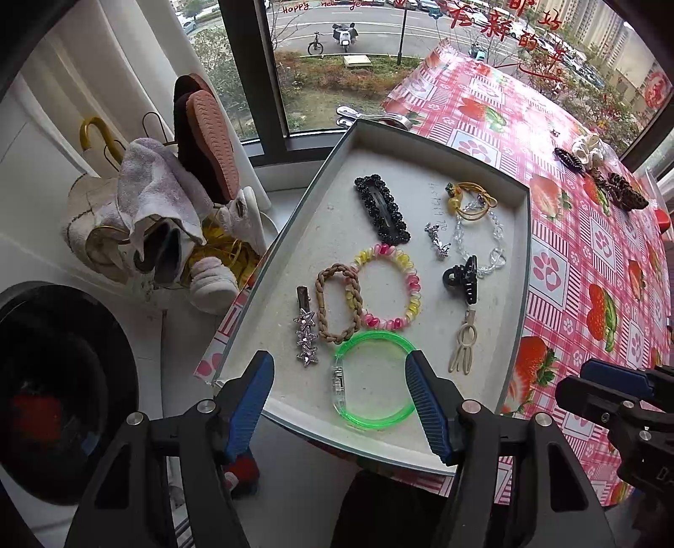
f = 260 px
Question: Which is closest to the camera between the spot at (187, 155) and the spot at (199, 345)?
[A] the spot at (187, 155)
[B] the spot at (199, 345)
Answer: A

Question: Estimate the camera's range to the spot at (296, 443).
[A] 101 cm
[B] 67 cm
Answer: B

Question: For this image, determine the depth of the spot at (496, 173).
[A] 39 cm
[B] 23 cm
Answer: B

